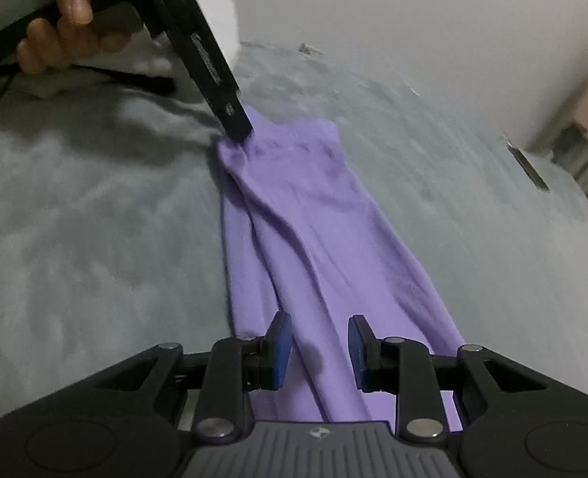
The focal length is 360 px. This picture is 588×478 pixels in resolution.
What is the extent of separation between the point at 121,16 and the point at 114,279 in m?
0.152

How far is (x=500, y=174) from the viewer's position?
23.45 inches

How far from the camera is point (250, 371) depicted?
3.48 inches

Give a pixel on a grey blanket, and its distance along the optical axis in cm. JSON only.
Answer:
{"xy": [77, 218], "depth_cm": 16.8}

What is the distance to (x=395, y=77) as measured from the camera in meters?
1.376

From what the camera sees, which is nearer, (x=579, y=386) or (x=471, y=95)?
(x=579, y=386)

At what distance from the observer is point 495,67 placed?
1.445 meters

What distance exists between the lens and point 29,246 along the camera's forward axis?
0.143 metres

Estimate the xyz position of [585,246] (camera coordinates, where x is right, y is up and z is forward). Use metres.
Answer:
(0.676, -0.019, 0.626)

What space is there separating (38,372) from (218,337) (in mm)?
88

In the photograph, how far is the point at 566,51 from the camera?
56.17 inches

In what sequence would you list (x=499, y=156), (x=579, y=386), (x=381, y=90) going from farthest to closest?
(x=499, y=156) > (x=381, y=90) > (x=579, y=386)

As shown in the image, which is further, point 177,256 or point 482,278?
point 482,278

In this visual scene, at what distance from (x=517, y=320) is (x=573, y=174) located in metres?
2.232

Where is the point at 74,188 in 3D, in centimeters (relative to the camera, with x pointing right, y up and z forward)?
(-12.9, 2.9, 17.9)

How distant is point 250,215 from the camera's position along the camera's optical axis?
8.76 inches

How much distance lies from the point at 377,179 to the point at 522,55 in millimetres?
1796

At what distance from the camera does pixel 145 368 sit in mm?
82
